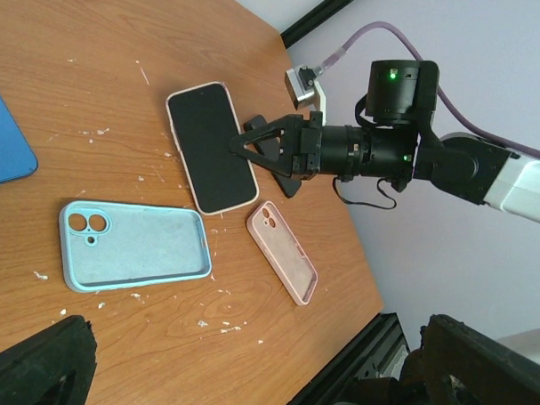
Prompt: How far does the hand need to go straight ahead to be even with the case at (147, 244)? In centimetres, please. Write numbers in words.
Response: twenty-two centimetres

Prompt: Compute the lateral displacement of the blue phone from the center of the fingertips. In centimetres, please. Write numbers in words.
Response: nineteen centimetres to the left

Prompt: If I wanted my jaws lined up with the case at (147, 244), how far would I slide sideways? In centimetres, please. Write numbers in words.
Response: eleven centimetres to the left

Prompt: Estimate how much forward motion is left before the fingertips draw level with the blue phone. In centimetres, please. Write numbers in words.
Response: eighteen centimetres

